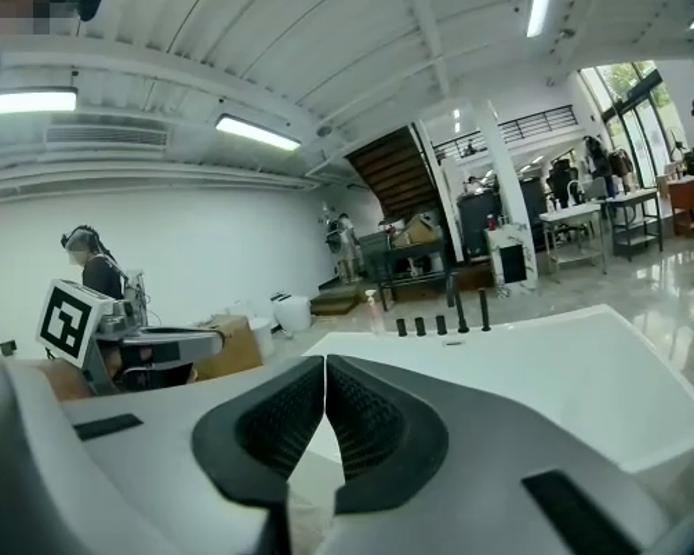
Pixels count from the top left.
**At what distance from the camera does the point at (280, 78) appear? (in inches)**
60.2 in

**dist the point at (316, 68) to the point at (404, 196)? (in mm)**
3528 mm

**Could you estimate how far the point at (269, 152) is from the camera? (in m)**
2.981 m

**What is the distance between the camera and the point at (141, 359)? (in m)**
0.146 m

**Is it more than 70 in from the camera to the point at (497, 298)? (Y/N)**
Y

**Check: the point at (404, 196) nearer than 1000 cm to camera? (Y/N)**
Y

